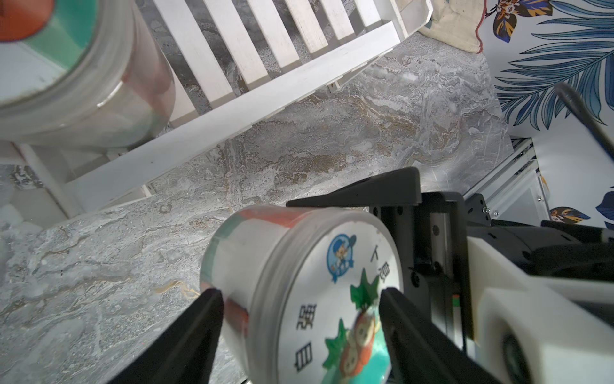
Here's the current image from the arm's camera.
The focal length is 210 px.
Aligning with the seed container seen at (319,285). Lateral correction? Vertical correction? Use metres.
0.007 m right and 0.014 m up
Checking: how far is the seed container seen at (319,285) from my camera right now?
[A] 0.085 m
[B] 0.039 m
A
